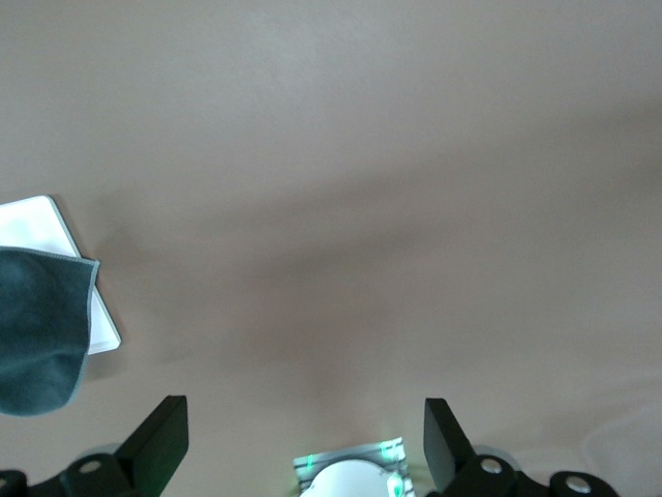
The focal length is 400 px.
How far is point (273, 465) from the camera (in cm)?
71.4
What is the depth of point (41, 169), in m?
0.514
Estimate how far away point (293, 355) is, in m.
0.634
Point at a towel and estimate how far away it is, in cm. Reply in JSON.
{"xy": [47, 287], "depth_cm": 52.6}
